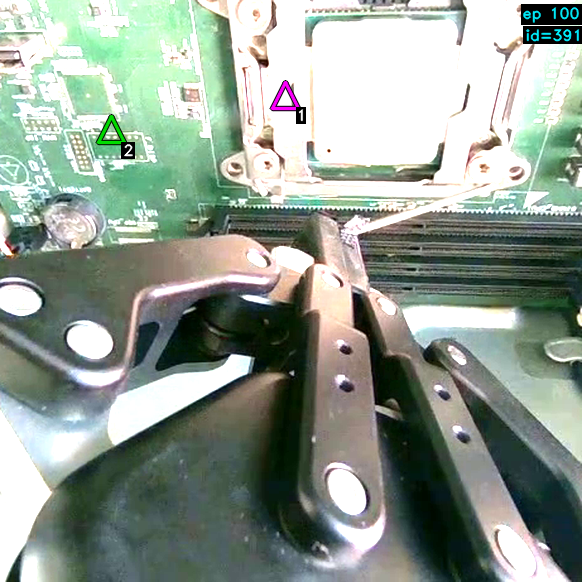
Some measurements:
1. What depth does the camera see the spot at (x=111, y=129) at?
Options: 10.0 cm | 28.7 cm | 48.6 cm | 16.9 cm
16.9 cm
